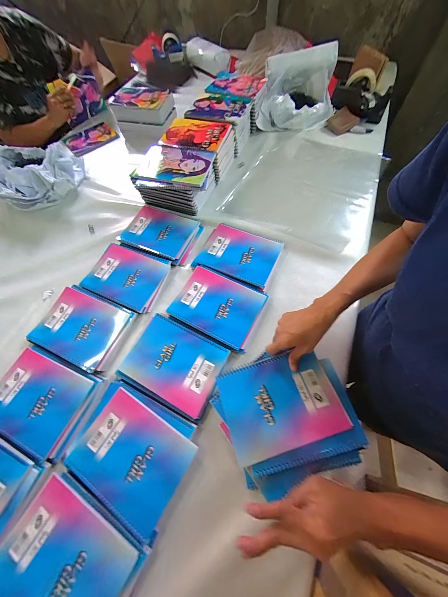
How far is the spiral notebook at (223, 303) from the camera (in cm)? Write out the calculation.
Endpoints: (181, 289), (255, 324)
True size ≈ 19.6 cm
Size in pixels = √((255 − 181)² + (324 − 289)²) = 82 px
Focal length ≈ 210 px
Distance from the camera = focal length × true size ÷ size in pixels = 210 × 19.6 ÷ 82 = 50.2 cm
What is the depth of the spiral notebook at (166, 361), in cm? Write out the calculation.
Endpoints: (133, 346), (213, 388)
True size ≈ 19.7 cm
Size in pixels = √((213 − 133)² + (388 − 346)²) = 90 px
Distance from the camera = focal length × true size ÷ size in pixels = 210 × 19.7 ÷ 90 = 46.0 cm
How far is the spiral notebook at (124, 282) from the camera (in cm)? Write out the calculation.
Endpoints: (95, 264), (158, 293)
True size ≈ 18.7 cm
Size in pixels = √((158 − 95)² + (293 − 264)²) = 69 px
Distance from the camera = focal length × true size ÷ size in pixels = 210 × 18.7 ÷ 69 = 56.9 cm
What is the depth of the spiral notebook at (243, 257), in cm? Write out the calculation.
Endpoints: (205, 243), (273, 268)
True size ≈ 19.9 cm
Size in pixels = √((273 − 205)² + (268 − 243)²) = 72 px
Distance from the camera = focal length × true size ÷ size in pixels = 210 × 19.9 ÷ 72 = 58.0 cm
